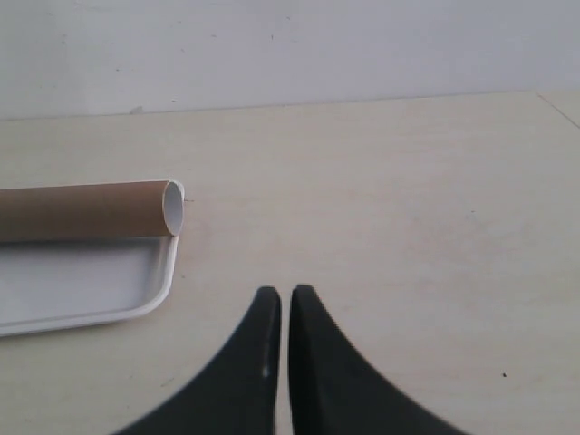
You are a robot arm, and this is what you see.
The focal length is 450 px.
Prompt: What is the depth value of the surface at (546, 52), in cm? Answer in JSON.
Response: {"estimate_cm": 60.3}

Prompt: What is the distance between the surface at (391, 93) and the surface at (397, 17), measured point to point, in cm? Answer in JSON.
Response: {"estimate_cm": 10.3}

Prompt: If you measured straight from the surface at (450, 130) to the surface at (354, 301) with a ruler, what would you get, in cm? Answer in JSON.
Response: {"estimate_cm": 30.7}

